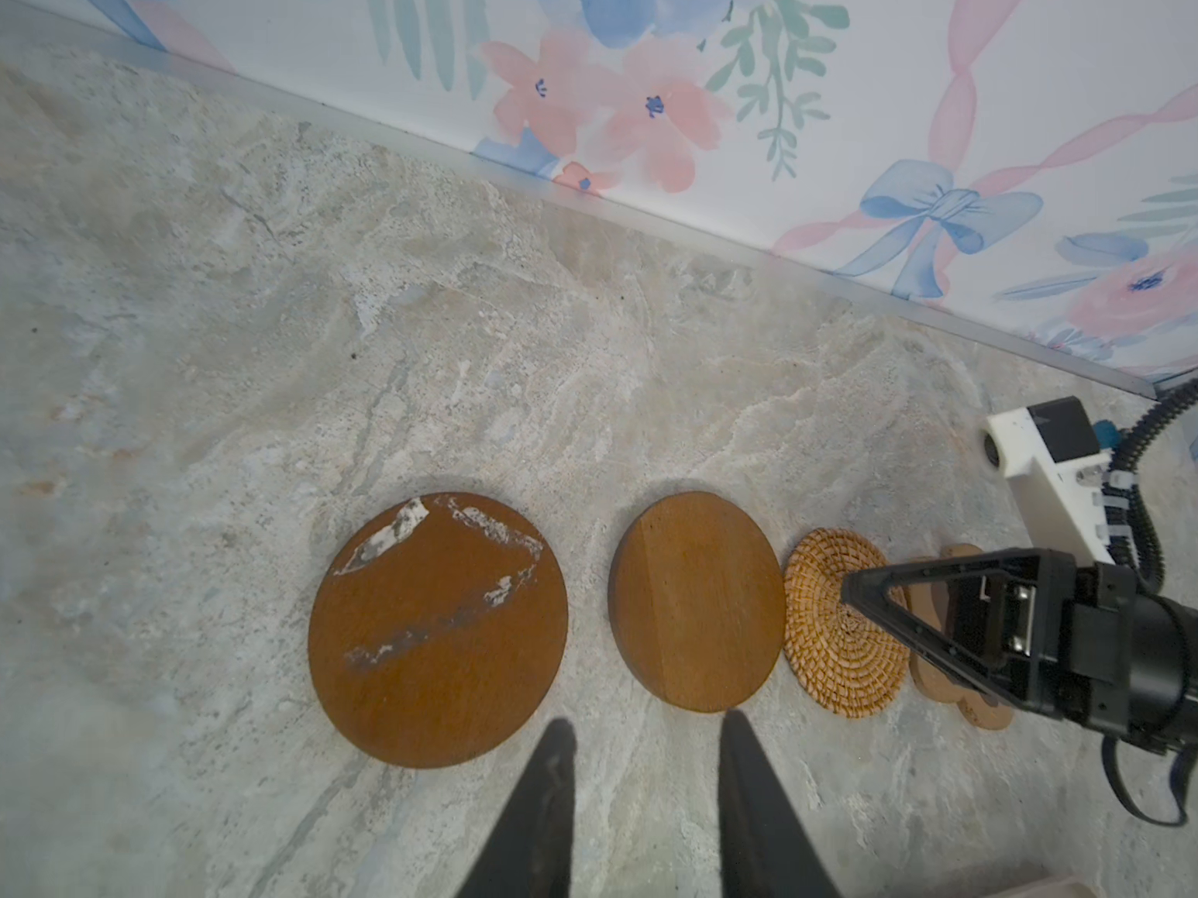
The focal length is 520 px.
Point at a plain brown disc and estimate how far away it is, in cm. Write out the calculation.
Position in the image: (441, 605)
Endpoints: (309, 630), (566, 630)
Span in the image = 566 - 309 = 257 px
Actual span ≈ 10.8 cm
Distance = focal length * actual span / span in the image = 520 * 10.8 / 257 = 21.9 cm
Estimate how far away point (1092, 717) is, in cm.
21.1
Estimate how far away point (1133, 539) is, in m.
0.26
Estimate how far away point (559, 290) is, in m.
0.32
